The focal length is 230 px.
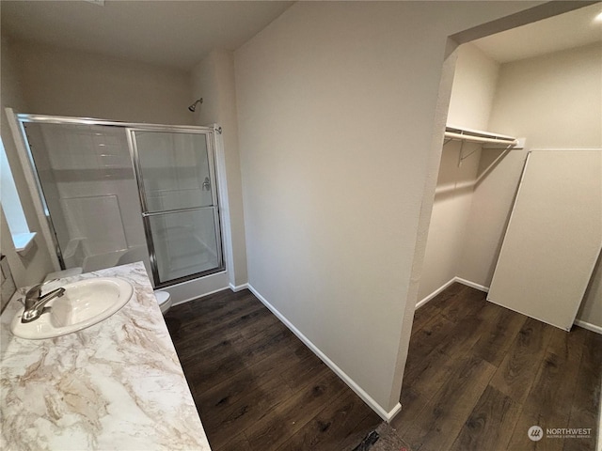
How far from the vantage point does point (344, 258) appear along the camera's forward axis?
1454 mm

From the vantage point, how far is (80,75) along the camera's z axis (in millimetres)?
2135

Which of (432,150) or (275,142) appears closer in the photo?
(432,150)

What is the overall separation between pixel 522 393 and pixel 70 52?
447cm

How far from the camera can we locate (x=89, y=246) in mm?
2377

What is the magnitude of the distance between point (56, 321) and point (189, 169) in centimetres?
202

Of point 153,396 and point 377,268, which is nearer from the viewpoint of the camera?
point 153,396

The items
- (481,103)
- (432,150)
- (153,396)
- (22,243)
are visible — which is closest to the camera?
(153,396)

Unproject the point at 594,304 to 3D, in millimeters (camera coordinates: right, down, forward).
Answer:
(2579, 700, 2012)

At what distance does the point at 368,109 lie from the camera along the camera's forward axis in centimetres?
115

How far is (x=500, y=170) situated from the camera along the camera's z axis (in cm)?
240

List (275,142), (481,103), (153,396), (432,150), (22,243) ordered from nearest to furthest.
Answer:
(153,396) → (432,150) → (22,243) → (275,142) → (481,103)

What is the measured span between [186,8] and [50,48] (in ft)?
4.91

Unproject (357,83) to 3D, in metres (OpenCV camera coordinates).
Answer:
(0.29, -0.73, 1.17)

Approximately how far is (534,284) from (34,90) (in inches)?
192

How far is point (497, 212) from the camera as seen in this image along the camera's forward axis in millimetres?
2482

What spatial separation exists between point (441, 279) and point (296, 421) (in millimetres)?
2137

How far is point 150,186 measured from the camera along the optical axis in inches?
95.4

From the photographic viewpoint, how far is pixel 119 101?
7.74ft

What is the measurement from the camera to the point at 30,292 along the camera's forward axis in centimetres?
99

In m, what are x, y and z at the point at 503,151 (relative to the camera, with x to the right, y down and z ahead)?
(2.09, -0.76, 2.35)

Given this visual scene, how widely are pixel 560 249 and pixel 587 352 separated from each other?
0.83 metres

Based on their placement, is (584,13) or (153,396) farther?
(584,13)
